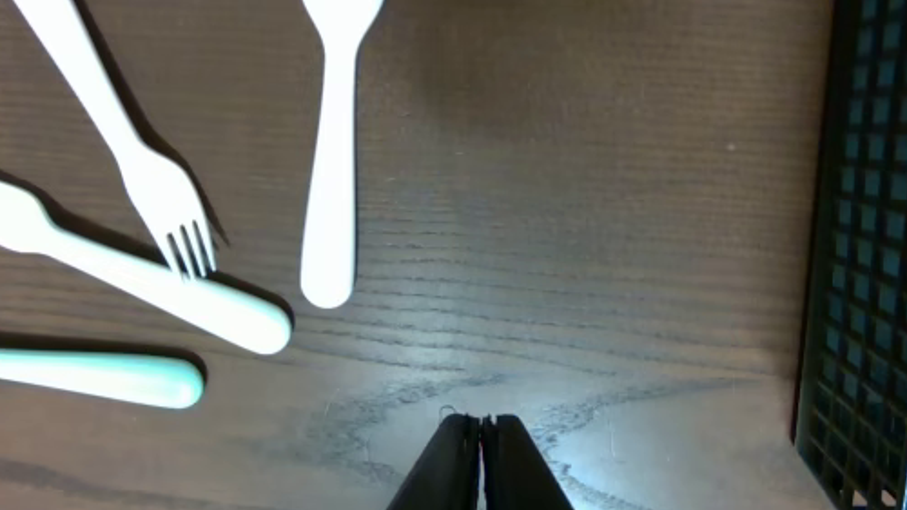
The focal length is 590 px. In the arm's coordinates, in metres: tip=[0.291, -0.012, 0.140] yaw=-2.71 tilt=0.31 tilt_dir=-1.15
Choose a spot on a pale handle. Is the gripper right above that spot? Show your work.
Pale handle: at (331, 216)
Spot straight below the gripper: (470, 265)
Offset right in the image ~ -0.057 m
Offset up in the image ~ 0.020 m
Image right, in the arm's axes = (cos(yaw), sin(yaw)) = (cos(-2.71), sin(-2.71)) = (-0.908, -0.418)
Image up, in the arm's axes = (-sin(yaw), cos(yaw)) = (0.418, -0.908)
Move = offset right * image right + offset up * image up = -0.057 * (-0.908, -0.418) + 0.020 * (0.418, -0.908) = (0.060, 0.006) m
New position = tip + move = (0.291, -0.012) + (0.060, 0.006) = (0.351, -0.006) m
Distance to move = sqrt(0.060**2 + 0.006**2) = 0.060 m
Lined up (within 0.02 m)? 0.060 >= 0.02, so no
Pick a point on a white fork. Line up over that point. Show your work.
White fork: at (162, 189)
Spot straight below the gripper: (470, 265)
Offset right in the image ~ -0.124 m
Offset up in the image ~ 0.031 m
Image right, in the arm's axes = (cos(yaw), sin(yaw)) = (cos(-2.71), sin(-2.71)) = (-0.908, -0.418)
Image up, in the arm's axes = (-sin(yaw), cos(yaw)) = (0.418, -0.908)
Move = offset right * image right + offset up * image up = -0.124 * (-0.908, -0.418) + 0.031 * (0.418, -0.908) = (0.126, 0.024) m
New position = tip + move = (0.291, -0.012) + (0.126, 0.024) = (0.417, 0.012) m
Distance to move = sqrt(0.126**2 + 0.024**2) = 0.128 m
Lined up already (within 0.02 m)? 0.128 >= 0.02, so no
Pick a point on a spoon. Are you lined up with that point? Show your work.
Spoon: at (129, 378)
Spot straight below the gripper: (470, 265)
Offset right in the image ~ -0.146 m
Offset up in the image ~ -0.051 m
Image right, in the arm's axes = (cos(yaw), sin(yaw)) = (cos(-2.71), sin(-2.71)) = (-0.908, -0.418)
Image up, in the arm's axes = (-sin(yaw), cos(yaw)) = (0.418, -0.908)
Move = offset right * image right + offset up * image up = -0.146 * (-0.908, -0.418) + (-0.051) * (0.418, -0.908) = (0.111, 0.107) m
New position = tip + move = (0.291, -0.012) + (0.111, 0.107) = (0.402, 0.095) m
Distance to move = sqrt(0.111**2 + 0.107**2) = 0.154 m
Lined up (within 0.02 m)? 0.154 >= 0.02, so no
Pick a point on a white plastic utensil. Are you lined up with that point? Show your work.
White plastic utensil: at (0, 215)
Spot straight below the gripper: (470, 265)
Offset right in the image ~ -0.193 m
Offset up in the image ~ 0.020 m
Image right, in the arm's axes = (cos(yaw), sin(yaw)) = (cos(-2.71), sin(-2.71)) = (-0.908, -0.418)
Image up, in the arm's axes = (-sin(yaw), cos(yaw)) = (0.418, -0.908)
Move = offset right * image right + offset up * image up = -0.193 * (-0.908, -0.418) + 0.020 * (0.418, -0.908) = (0.184, 0.063) m
New position = tip + move = (0.291, -0.012) + (0.184, 0.063) = (0.475, 0.051) m
Distance to move = sqrt(0.184**2 + 0.063**2) = 0.194 m
Lined up (within 0.02 m)? 0.194 >= 0.02, so no
